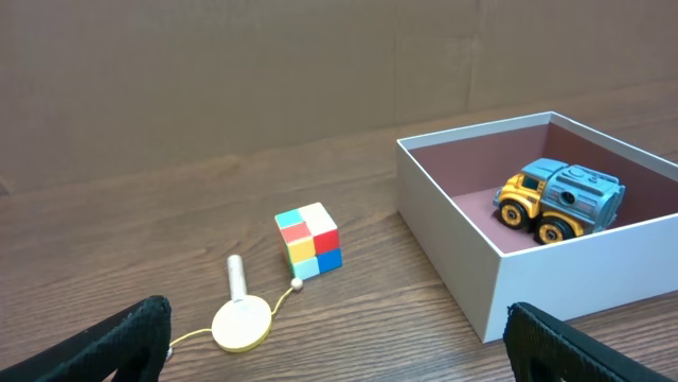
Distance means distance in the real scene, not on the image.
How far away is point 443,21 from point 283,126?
1.041 ft

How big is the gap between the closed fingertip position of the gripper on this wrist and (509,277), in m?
0.173

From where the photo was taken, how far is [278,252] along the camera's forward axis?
37.5 centimetres

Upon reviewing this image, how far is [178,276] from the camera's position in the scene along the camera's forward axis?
0.358m

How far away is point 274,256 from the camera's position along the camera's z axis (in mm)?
371

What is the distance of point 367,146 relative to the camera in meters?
0.577

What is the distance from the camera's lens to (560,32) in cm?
61.3

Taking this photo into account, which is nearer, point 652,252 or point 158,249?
point 652,252

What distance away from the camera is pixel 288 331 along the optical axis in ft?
0.948

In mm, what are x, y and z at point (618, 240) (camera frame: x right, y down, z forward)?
(187, 32, 229)

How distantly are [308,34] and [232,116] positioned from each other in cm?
17.8

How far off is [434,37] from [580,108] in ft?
0.998

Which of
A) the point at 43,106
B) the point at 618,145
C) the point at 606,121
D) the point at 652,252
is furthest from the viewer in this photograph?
the point at 606,121

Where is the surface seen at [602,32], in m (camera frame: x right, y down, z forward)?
(0.484, -0.295, 0.628)

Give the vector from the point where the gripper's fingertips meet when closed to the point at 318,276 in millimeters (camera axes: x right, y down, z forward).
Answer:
(-21, 49, 243)

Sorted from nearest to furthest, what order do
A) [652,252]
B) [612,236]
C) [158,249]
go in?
1. [612,236]
2. [652,252]
3. [158,249]

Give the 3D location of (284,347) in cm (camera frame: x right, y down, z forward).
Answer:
(-4.5, 12.5, 27.7)

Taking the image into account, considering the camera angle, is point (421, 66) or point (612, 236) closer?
point (612, 236)

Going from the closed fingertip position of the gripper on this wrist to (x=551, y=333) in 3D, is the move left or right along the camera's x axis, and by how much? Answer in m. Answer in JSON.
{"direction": "right", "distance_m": 0.048}

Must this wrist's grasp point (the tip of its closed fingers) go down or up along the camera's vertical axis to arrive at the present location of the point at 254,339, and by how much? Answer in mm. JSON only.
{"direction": "down", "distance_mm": 85}

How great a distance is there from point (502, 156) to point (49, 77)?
24.60 inches

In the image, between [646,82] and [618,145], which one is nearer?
[618,145]

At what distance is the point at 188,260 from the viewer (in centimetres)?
37.8

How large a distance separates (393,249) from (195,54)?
1.335 ft

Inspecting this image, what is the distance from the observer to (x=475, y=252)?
0.797 feet

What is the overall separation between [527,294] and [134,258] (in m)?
0.397

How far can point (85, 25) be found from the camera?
463mm
